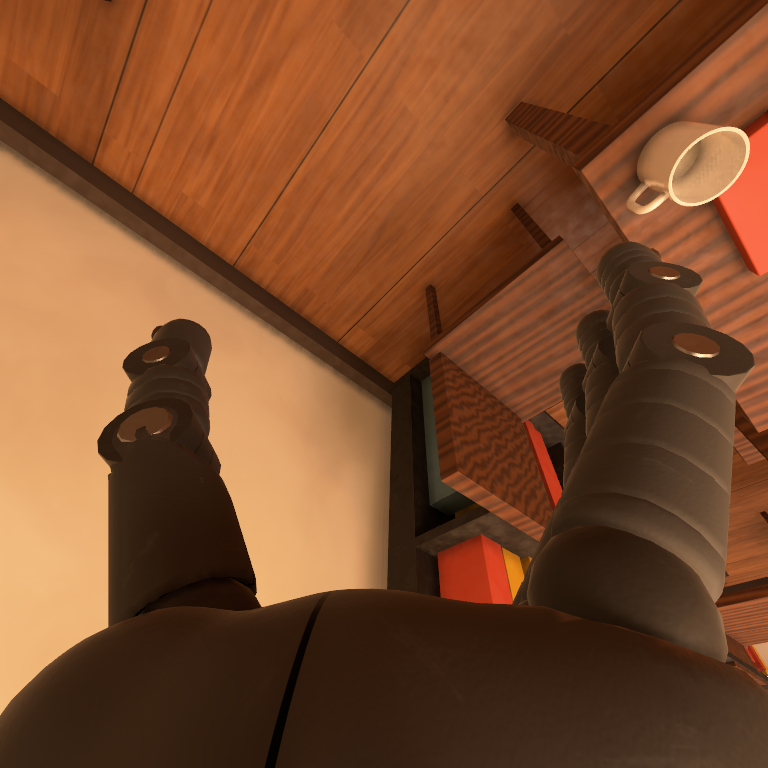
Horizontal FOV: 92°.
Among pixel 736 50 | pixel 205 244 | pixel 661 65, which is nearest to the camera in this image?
pixel 736 50

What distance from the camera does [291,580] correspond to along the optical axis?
99.4 cm

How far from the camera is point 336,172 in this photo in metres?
1.236

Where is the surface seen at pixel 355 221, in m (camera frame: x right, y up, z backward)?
(-0.103, 0.586, -1.336)

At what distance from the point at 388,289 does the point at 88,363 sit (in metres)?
1.009

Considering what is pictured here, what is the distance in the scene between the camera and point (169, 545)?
0.065m

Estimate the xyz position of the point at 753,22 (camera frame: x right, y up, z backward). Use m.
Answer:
(0.457, 0.447, -0.458)

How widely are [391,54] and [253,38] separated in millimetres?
386

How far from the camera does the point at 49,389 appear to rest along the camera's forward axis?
85.6 cm

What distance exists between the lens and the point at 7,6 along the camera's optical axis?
1.005m

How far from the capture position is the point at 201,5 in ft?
3.250

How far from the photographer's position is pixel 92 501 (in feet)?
2.600

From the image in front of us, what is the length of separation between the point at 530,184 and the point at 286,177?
0.821m

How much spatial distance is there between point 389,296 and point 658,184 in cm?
107.2

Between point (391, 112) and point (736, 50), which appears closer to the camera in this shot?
point (736, 50)

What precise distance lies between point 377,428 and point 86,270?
1.149 m

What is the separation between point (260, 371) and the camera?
1.354 meters

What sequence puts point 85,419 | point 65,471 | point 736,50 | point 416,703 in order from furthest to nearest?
point 85,419
point 65,471
point 736,50
point 416,703

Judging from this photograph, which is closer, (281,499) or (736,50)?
(736,50)

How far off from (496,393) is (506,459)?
0.291m

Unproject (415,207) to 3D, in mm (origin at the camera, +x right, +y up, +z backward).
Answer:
(110, 619, -1299)

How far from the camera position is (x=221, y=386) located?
119.5 cm

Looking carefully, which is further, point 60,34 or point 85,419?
point 60,34
